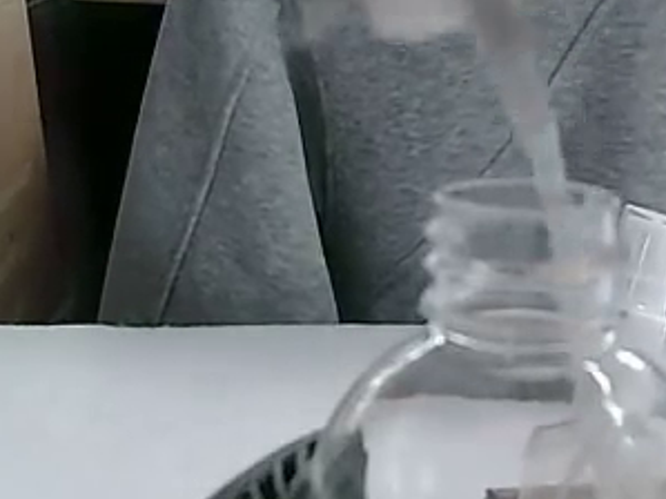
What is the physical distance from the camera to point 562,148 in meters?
0.45

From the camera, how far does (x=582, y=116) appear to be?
0.44m

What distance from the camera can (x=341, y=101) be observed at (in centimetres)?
47.1

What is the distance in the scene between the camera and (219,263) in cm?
49.4

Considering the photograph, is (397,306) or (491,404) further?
(397,306)

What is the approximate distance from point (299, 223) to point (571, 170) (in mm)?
131

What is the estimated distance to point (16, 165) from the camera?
1.18 metres

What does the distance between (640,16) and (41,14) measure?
958mm

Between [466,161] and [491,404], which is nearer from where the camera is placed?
[491,404]

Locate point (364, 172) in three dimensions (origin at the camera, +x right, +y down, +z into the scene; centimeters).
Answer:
(1.5, -3.7, 48.1)

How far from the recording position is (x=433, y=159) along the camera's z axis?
0.47 metres

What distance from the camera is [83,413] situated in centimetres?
42.0

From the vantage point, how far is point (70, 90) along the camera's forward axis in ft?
4.36

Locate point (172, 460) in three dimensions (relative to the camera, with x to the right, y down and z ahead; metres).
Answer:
(-0.059, 0.079, 0.392)

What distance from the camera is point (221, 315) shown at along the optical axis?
502 millimetres

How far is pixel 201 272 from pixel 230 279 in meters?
0.01

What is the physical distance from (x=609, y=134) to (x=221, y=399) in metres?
0.21

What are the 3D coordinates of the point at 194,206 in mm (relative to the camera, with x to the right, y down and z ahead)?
(-65, -21, 490)

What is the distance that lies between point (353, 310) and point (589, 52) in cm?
17.5

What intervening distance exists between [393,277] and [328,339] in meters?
0.05
